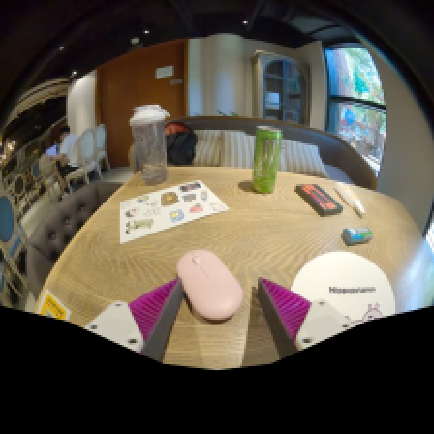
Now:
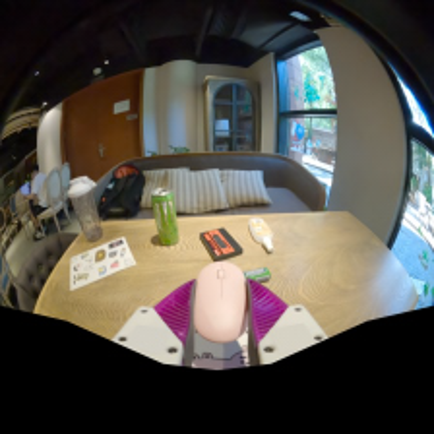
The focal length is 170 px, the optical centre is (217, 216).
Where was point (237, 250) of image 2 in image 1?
[339, 208]
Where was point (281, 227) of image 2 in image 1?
[361, 197]
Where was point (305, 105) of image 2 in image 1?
[354, 94]
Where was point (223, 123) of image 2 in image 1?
[274, 96]
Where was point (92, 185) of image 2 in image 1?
[165, 114]
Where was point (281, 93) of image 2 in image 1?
[331, 78]
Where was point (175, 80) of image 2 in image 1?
[222, 51]
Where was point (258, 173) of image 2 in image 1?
[315, 147]
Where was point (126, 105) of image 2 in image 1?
[170, 71]
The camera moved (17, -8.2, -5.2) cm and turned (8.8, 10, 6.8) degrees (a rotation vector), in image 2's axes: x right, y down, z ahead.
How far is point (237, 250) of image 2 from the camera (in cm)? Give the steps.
Same point in image 1: (339, 208)
Lens distortion: too large to triangulate
Depth by eye ~ 41.1 cm
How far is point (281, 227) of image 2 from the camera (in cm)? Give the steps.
Same point in image 1: (361, 197)
Lens distortion: too large to triangulate
Depth by eye ~ 52.7 cm
